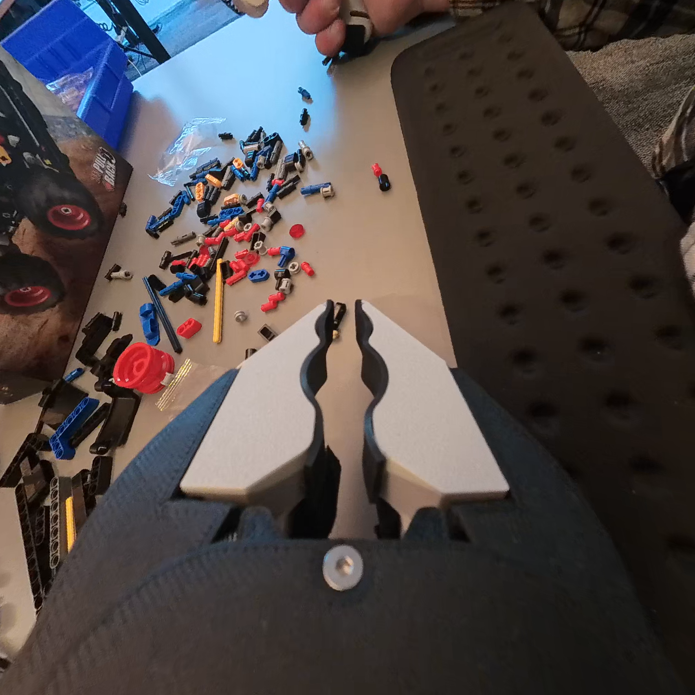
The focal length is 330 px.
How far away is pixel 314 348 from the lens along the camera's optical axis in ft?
0.336

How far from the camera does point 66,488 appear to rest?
0.703 ft

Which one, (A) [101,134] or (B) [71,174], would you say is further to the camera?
(A) [101,134]

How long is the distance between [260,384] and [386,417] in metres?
0.035

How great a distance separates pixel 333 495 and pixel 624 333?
0.135 m

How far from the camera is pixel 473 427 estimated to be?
7.7 centimetres

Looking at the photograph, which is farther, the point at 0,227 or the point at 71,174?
the point at 71,174

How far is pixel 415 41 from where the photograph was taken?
0.855ft

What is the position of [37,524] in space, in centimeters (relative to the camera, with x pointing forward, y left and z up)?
(20.7, 19.4, -11.0)

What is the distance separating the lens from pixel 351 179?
23.1 cm

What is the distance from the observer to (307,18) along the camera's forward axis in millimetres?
247

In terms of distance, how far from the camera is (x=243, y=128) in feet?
1.021

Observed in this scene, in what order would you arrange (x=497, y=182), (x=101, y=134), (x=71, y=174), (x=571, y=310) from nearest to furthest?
(x=571, y=310) → (x=497, y=182) → (x=71, y=174) → (x=101, y=134)

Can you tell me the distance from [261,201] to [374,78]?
0.142 metres

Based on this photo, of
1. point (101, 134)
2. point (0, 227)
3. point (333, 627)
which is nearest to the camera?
point (333, 627)

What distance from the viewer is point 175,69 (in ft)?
1.428

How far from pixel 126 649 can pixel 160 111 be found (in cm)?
52.9

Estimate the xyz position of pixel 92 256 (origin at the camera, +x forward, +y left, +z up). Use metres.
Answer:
(0.306, 0.240, 0.086)

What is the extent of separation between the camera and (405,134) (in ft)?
0.689

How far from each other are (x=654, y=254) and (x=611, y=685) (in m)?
0.147

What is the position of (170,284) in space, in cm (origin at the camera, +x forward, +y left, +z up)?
(26.1, 14.2, 5.0)

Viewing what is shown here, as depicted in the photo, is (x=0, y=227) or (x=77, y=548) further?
(x=0, y=227)

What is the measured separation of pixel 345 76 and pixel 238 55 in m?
0.196
